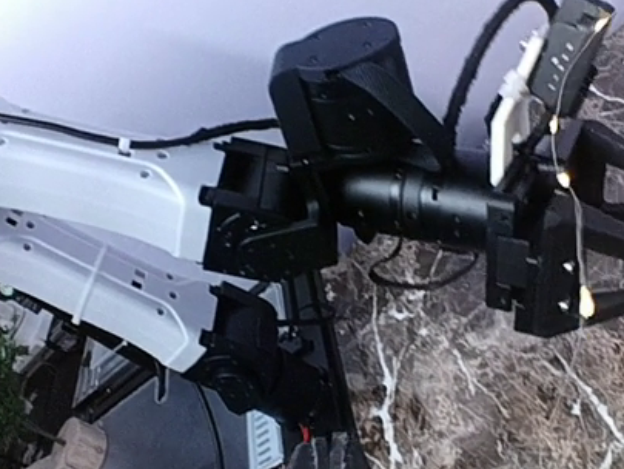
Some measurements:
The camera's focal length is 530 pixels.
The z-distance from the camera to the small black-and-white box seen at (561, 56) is 198 millimeters.
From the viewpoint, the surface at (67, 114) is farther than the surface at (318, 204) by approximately 225 millimeters.
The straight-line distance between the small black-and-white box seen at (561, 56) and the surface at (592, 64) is 18 millimeters.
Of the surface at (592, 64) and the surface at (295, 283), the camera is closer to the surface at (592, 64).
